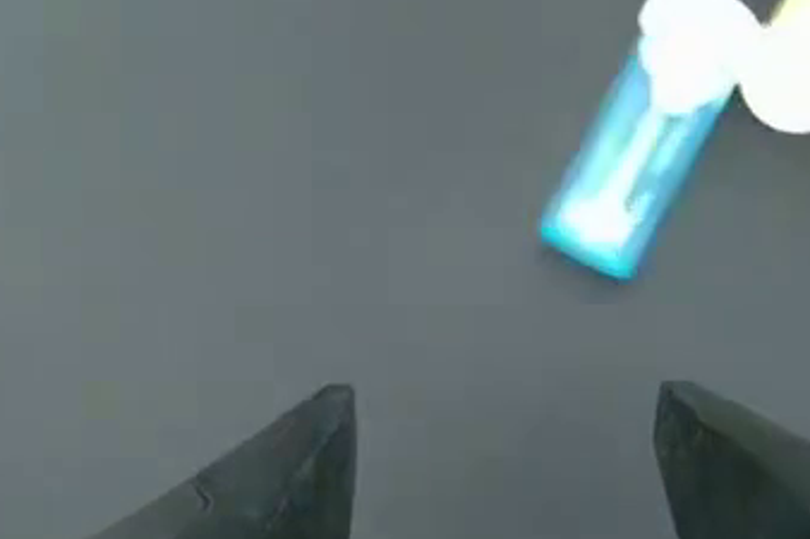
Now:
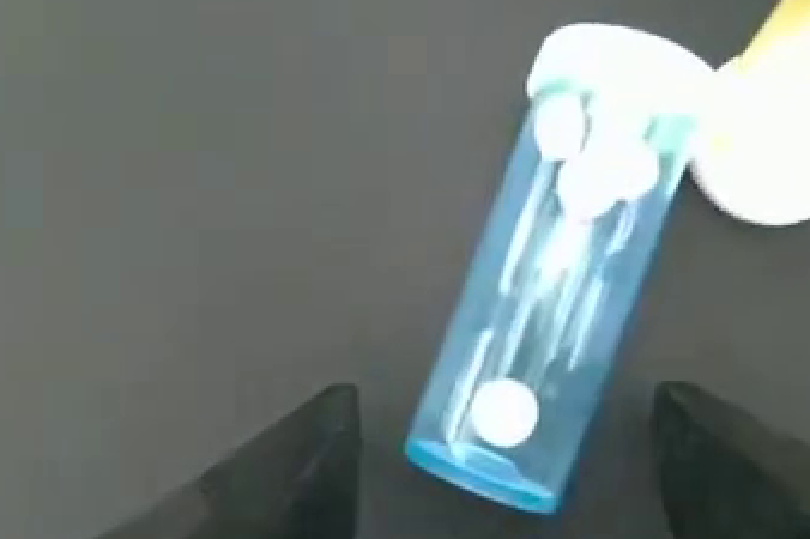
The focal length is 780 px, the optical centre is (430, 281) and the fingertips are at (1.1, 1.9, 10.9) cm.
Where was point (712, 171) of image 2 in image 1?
[754, 93]
